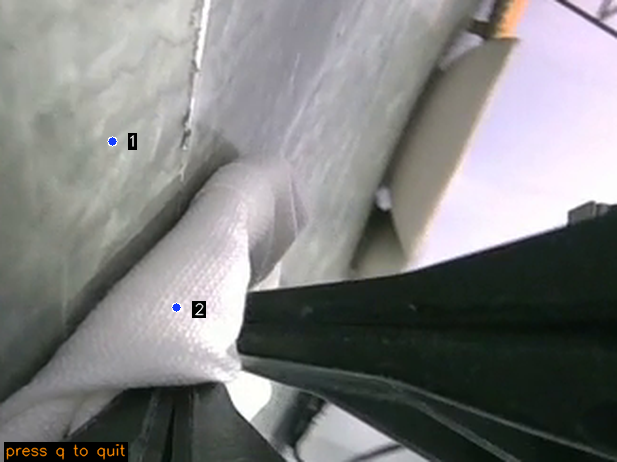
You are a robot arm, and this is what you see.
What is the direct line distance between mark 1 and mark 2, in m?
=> 0.030 meters
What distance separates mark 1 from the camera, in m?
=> 0.104 meters
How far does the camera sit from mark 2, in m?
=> 0.120 meters
